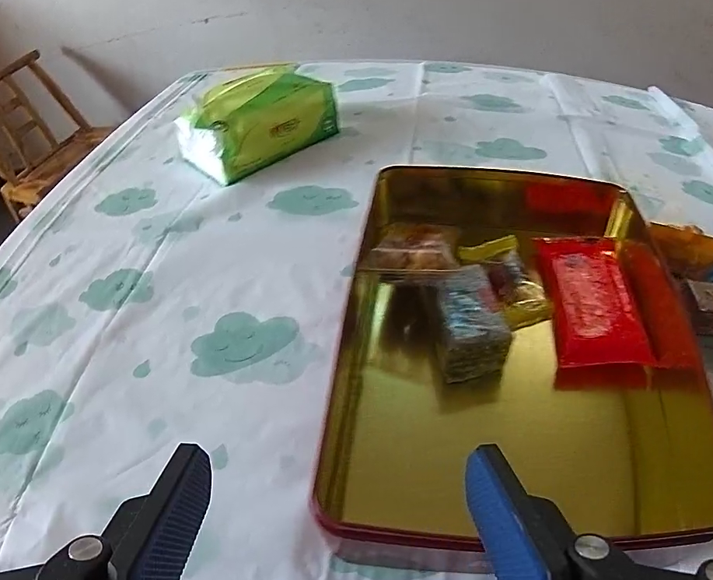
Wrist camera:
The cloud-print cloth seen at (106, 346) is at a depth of 285 millimetres.
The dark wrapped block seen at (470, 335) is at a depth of 234 millimetres.
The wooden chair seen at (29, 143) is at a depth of 1287 millimetres.
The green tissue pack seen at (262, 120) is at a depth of 404 millimetres.
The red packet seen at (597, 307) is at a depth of 258 millimetres.
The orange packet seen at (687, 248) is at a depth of 275 millimetres.
